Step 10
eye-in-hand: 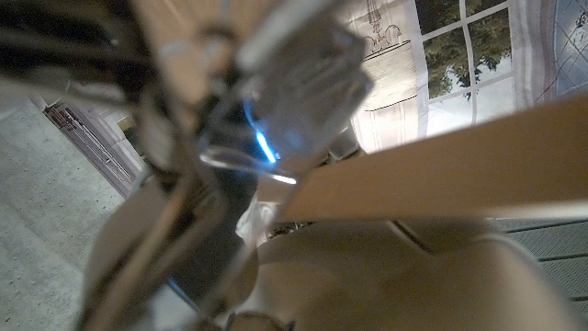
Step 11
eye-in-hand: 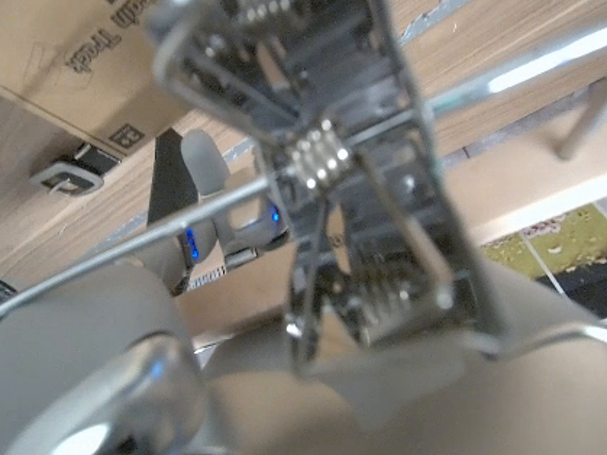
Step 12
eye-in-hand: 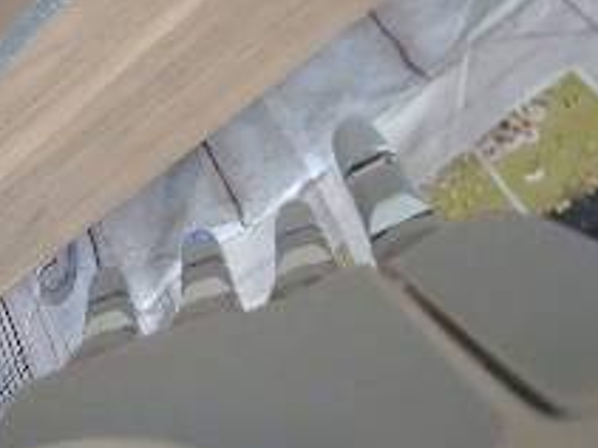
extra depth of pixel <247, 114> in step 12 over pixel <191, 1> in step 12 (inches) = 7.0
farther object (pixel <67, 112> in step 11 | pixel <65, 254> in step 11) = pixel <65, 254> in step 11
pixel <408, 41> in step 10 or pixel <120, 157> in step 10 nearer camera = pixel <408, 41> in step 10
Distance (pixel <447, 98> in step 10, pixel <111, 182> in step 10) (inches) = 43.9
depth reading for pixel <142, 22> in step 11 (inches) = 6.4
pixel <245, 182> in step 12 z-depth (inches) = 23.5
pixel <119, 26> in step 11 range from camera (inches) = 6.3
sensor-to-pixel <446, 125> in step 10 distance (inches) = 19.2
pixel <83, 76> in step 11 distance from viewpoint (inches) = 6.9
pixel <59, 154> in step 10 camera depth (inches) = 30.6
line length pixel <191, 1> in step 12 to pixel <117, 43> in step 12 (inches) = 2.3
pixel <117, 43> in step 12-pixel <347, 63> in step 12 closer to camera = pixel <117, 43> in step 12
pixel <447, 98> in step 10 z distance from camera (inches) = 17.9
